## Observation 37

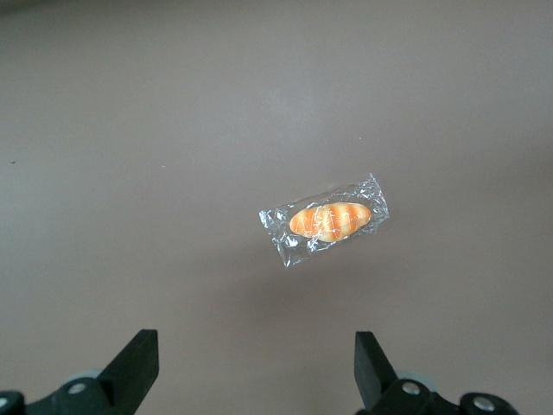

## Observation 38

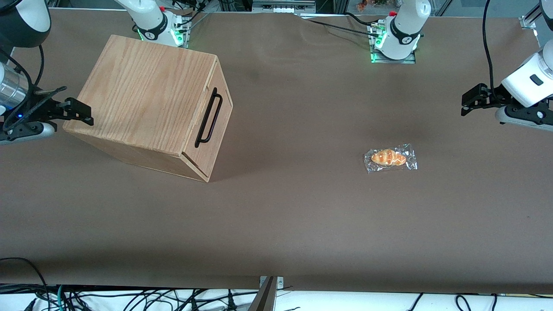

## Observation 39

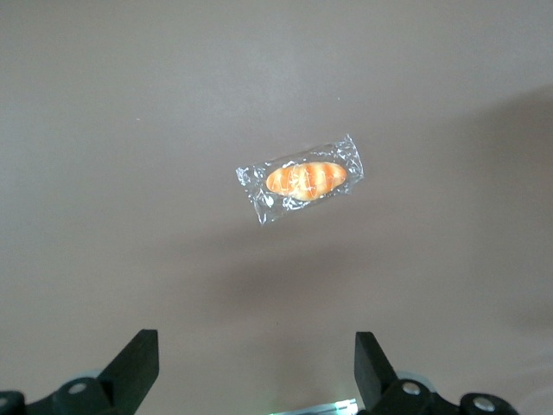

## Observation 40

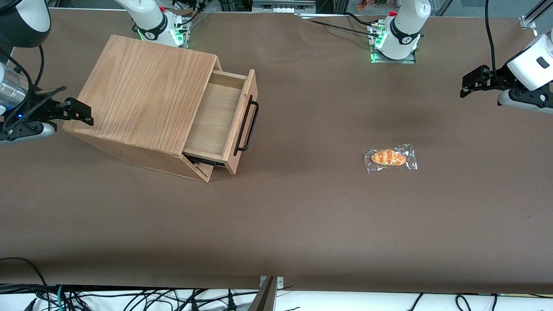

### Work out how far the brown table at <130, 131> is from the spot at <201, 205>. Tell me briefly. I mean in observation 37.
Approximately 6.9 inches.

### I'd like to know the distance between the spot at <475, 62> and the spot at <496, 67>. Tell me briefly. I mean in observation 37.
Around 1.3 inches.

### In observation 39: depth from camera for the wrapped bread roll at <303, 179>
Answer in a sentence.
It's about 22.2 inches away.

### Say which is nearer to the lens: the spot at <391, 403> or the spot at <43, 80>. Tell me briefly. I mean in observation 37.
The spot at <391, 403>, it seems.

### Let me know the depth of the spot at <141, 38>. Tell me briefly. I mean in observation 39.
Close to 20.9 inches.

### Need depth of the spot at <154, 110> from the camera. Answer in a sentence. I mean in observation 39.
It's roughly 21.8 inches from the lens.

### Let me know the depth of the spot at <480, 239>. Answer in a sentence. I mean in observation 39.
I'd estimate 24.1 inches.

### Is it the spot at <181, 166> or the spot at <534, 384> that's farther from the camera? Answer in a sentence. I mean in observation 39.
The spot at <534, 384>, it's more distant.

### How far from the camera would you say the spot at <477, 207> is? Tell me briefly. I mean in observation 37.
Roughly 22.3 inches.

